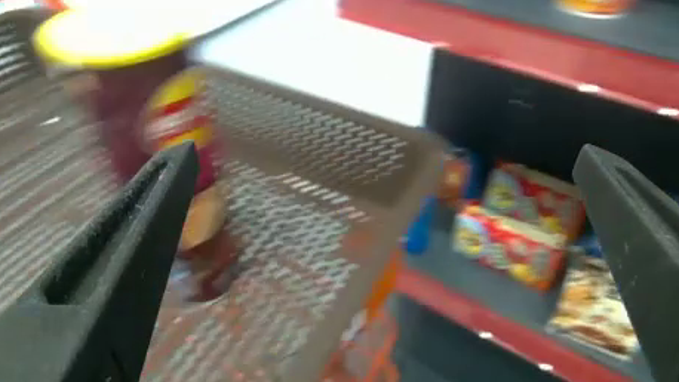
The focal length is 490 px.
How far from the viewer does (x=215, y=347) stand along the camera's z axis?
351 millimetres

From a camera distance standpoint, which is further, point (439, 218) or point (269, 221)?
point (439, 218)

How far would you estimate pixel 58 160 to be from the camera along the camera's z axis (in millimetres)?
492

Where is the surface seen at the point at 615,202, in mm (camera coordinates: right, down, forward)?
(61, 2, 106)

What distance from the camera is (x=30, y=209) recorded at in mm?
451

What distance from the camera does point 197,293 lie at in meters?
0.358

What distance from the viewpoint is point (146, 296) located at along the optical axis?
96 millimetres

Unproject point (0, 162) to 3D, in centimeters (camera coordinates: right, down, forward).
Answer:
(-33.8, -2.9, 49.3)

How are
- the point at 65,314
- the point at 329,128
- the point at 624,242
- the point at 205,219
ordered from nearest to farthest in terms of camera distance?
1. the point at 65,314
2. the point at 624,242
3. the point at 205,219
4. the point at 329,128

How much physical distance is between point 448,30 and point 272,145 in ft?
0.670

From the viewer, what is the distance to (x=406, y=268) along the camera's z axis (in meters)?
0.751

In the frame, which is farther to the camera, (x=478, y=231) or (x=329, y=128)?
(x=478, y=231)

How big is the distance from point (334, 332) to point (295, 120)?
0.216 metres

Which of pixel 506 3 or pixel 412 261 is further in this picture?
pixel 412 261

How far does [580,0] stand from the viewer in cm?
44.5

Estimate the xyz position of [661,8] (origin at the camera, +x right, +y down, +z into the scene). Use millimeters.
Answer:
(305, -173, 454)

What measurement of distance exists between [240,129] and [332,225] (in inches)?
5.12

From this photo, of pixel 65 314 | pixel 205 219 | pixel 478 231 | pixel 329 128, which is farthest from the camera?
pixel 478 231

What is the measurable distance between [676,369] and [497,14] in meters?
0.430

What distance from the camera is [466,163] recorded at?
742 mm

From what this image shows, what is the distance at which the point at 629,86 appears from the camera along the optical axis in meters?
0.413

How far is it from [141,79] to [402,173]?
0.231 m

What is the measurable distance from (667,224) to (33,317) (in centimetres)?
11.5
